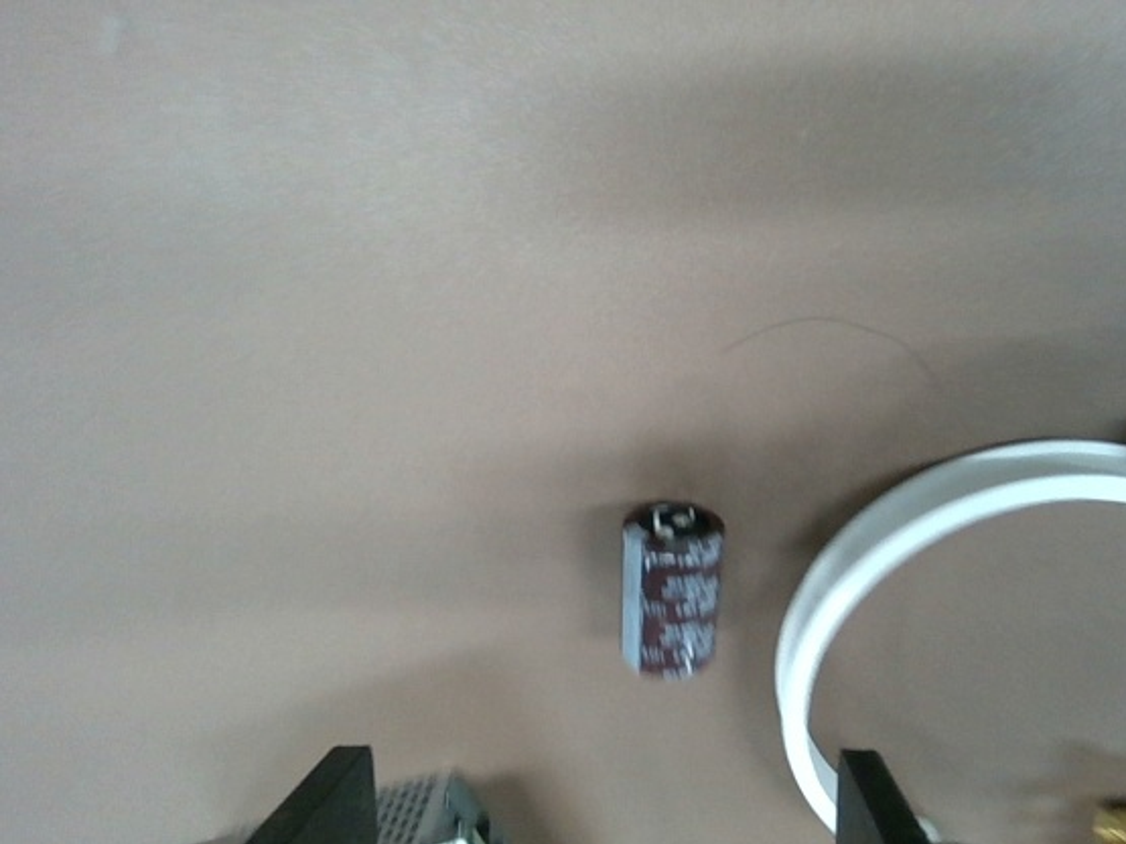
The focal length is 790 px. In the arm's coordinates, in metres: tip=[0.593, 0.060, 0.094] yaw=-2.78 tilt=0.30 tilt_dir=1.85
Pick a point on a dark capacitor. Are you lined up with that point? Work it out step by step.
Dark capacitor: at (670, 536)
Spot straight below the gripper: (626, 609)
Offset right in the picture ≈ 0.013 m
Offset up in the picture ≈ 0.024 m
Picture right, in the arm's axes = (cos(yaw), sin(yaw)) = (cos(-2.78), sin(-2.78)) = (-0.935, -0.354)
Picture up, in the arm's axes = (-sin(yaw), cos(yaw)) = (0.354, -0.935)
Move = offset right × picture right + offset up × picture up = 0.013 × (-0.935, -0.354) + 0.024 × (0.354, -0.935) = (-0.004, -0.027) m
New position = tip + move = (0.593, 0.060) + (-0.004, -0.027) = (0.589, 0.033) m
Distance to move = √((-0.004)² + (-0.027)²) = 0.027 m
Lined up (within 0.02 m)? 0.027 ≥ 0.02, so no
